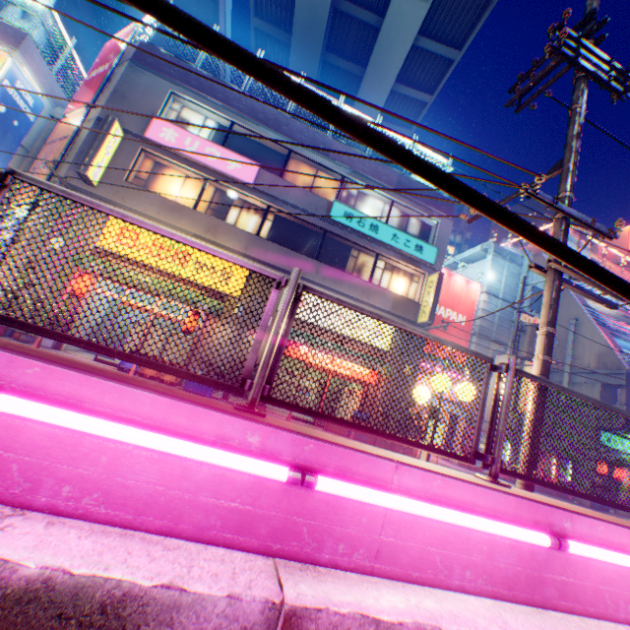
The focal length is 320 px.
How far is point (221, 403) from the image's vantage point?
2.59 metres

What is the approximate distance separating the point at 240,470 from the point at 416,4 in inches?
975

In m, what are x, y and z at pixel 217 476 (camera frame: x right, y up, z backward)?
(-0.67, -1.11, -2.15)

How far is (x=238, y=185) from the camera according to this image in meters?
13.5

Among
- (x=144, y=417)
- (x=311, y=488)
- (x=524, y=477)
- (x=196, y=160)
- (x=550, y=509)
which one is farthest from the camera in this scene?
(x=196, y=160)

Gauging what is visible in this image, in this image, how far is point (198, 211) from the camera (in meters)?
13.0

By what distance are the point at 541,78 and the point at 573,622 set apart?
9.41 meters

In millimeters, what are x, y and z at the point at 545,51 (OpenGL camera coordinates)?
(4042, 4611, -5516)

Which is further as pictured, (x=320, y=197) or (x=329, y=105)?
(x=320, y=197)

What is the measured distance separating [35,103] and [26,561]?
22975 millimetres

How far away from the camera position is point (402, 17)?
1833 cm

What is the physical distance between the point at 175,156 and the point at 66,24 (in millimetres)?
27899

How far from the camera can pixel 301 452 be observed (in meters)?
2.33

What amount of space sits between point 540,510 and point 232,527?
270cm

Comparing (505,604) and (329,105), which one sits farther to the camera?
(505,604)

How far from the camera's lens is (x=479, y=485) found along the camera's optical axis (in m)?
2.71

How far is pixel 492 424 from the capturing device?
3.42m

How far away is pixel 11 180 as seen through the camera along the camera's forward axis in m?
2.50

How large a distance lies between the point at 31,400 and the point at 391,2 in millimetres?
24920

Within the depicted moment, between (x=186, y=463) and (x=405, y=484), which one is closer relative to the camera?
(x=186, y=463)

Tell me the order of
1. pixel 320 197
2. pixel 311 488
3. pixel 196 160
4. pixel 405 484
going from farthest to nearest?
pixel 320 197
pixel 196 160
pixel 405 484
pixel 311 488

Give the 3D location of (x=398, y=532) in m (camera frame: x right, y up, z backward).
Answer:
(0.65, -1.69, -2.45)

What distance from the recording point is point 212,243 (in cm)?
1285
